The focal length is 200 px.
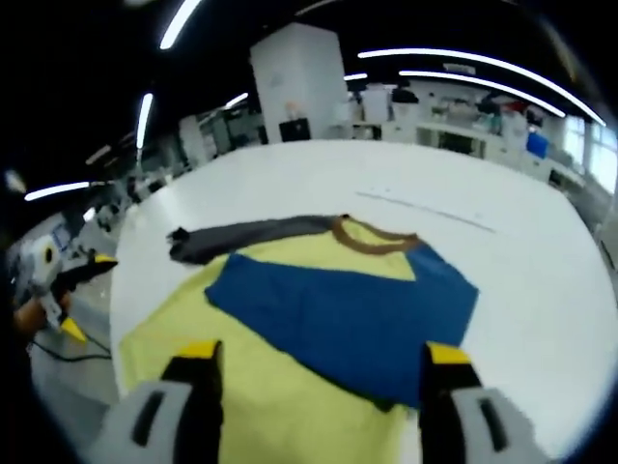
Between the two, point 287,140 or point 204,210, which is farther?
point 287,140

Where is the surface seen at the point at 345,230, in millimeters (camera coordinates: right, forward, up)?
(42, 302, 31)

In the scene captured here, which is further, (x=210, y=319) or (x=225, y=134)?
(x=225, y=134)

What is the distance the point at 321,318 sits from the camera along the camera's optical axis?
19.6 cm

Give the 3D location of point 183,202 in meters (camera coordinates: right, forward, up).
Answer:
(-0.530, 0.661, 0.192)

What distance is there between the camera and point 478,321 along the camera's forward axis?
0.509ft

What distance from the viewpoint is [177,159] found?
13.324ft

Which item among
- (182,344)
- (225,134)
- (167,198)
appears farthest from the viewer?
(225,134)

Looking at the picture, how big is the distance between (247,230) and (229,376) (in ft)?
0.86

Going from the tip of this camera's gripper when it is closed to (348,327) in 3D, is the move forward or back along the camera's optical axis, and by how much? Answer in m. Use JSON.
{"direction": "forward", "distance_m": 0.055}

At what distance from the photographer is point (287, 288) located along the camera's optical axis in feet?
0.77

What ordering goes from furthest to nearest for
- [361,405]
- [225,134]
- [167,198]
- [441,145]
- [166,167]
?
[225,134] > [166,167] > [441,145] > [167,198] > [361,405]

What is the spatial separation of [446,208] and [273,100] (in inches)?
121.59

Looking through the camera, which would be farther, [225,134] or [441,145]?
[225,134]

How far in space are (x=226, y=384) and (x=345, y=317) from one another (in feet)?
0.45

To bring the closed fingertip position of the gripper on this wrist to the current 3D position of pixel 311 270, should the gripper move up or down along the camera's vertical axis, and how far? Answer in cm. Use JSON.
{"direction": "up", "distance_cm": 3.1}

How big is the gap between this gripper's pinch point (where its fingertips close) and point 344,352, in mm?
52

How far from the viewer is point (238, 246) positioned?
326mm

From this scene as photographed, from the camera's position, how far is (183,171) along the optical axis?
4288 millimetres

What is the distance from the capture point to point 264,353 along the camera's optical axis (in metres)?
0.17

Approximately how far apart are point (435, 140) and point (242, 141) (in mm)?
4814

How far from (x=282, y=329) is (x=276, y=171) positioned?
24.27 inches

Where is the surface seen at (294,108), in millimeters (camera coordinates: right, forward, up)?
(-321, 2255, 1939)

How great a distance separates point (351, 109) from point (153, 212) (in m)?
2.38

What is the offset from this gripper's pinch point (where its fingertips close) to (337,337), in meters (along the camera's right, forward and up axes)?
(0.007, 0.048, -0.026)

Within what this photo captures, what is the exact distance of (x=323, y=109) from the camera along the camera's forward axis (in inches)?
94.00

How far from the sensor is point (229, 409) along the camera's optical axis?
0.13 meters
